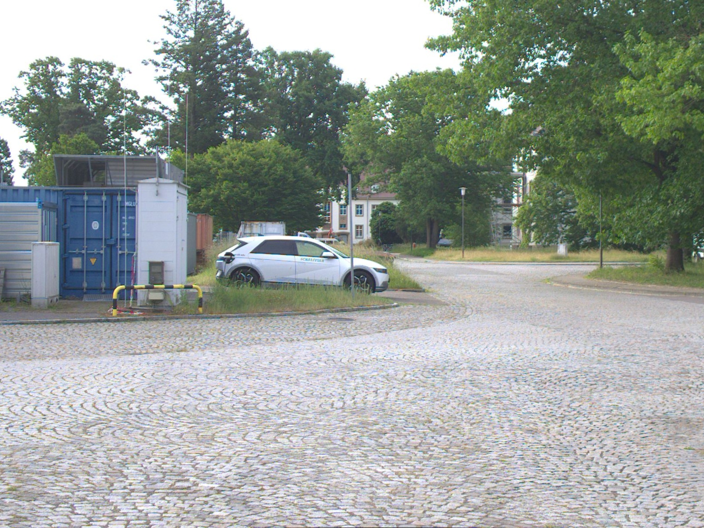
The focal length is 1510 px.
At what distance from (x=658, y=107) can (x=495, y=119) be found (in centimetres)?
1209

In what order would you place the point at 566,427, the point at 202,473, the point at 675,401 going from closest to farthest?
the point at 202,473 < the point at 566,427 < the point at 675,401

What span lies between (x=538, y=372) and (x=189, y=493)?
31.7 ft

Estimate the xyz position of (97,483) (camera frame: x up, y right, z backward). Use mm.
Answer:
(-1378, -1608, -9564)

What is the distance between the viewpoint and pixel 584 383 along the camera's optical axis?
17.4m

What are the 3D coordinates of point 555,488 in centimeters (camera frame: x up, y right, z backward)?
(-148, 136, -1000)

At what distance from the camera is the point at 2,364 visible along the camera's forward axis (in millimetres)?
19227

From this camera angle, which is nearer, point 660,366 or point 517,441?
point 517,441

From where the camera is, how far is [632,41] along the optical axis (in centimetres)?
4922

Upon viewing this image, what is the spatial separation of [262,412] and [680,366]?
7.68m

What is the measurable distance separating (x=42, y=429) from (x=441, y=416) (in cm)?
375

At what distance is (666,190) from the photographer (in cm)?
5163

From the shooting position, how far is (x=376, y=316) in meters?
32.0

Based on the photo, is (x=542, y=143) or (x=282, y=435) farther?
(x=542, y=143)

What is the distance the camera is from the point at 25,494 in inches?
357

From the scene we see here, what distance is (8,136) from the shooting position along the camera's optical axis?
40.7m

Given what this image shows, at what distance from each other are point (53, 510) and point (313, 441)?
12.0 feet

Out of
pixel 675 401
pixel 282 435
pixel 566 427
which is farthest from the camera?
pixel 675 401

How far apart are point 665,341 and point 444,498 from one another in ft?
48.1

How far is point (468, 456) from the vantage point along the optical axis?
11.3 m

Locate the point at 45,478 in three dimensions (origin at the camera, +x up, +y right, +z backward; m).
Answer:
(-1.37, -1.96, -9.69)

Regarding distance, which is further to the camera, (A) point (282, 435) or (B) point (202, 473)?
(A) point (282, 435)

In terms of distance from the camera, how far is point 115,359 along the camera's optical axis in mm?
20497
